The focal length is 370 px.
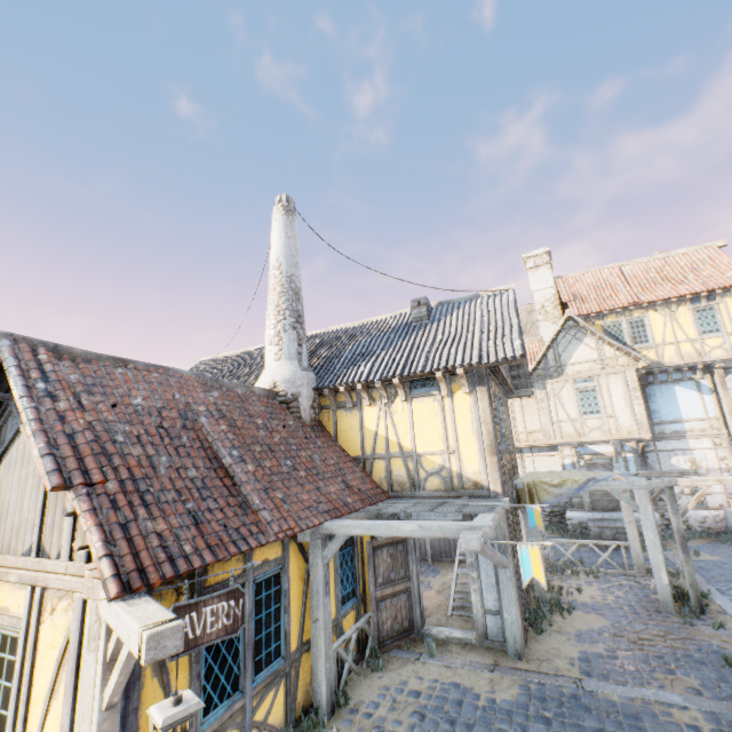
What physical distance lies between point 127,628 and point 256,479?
3.07 m

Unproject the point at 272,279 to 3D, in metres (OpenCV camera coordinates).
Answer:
(-2.74, -2.53, 10.74)

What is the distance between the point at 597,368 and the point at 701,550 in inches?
300

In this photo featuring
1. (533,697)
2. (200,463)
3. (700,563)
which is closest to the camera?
(200,463)

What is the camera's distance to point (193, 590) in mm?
4402

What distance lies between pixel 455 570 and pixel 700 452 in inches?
507

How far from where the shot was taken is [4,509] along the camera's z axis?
4680 mm

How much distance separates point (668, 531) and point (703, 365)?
724cm

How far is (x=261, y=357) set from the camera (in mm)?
14234

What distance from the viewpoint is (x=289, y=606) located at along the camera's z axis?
580 centimetres

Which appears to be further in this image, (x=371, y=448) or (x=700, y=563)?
(x=700, y=563)

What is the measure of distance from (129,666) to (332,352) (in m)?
9.36

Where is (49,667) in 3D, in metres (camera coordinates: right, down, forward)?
(-3.20, 3.05, 3.70)

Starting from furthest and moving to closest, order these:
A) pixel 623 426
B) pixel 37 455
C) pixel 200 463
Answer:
pixel 623 426
pixel 200 463
pixel 37 455

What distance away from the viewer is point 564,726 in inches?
210

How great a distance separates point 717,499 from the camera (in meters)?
15.0

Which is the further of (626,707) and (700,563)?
(700,563)

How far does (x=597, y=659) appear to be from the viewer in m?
6.93

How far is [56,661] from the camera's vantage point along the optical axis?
364cm

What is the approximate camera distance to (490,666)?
692 cm

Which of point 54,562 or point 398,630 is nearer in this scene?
point 54,562

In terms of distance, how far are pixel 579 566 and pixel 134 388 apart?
1397 cm

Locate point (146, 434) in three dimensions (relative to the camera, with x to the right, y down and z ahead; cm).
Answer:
(-313, 97, 522)
